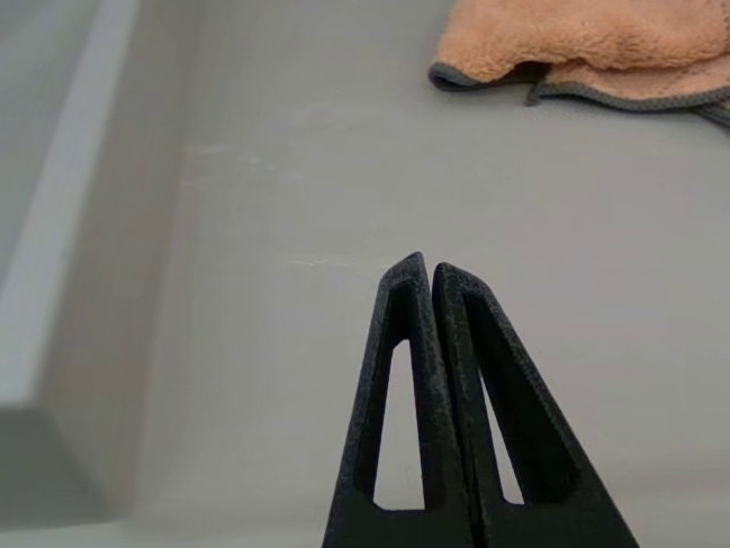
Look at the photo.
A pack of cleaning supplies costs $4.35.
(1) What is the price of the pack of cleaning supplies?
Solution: The pack of cleaning supplies costs $4.35.
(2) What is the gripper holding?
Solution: The gripper isn't holding anything; its fingers are closed together and empty.
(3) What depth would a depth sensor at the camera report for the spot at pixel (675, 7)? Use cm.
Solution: approximately 28.1 cm
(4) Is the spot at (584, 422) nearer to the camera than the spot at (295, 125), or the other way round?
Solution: the spot at (584, 422)
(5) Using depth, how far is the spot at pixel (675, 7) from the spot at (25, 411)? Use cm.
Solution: approximately 26.5 cm
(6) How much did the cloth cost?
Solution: Can't tell from the photo
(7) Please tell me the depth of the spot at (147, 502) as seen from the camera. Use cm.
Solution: approximately 19.8 cm
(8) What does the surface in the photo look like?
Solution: Smooth, plain and light grey
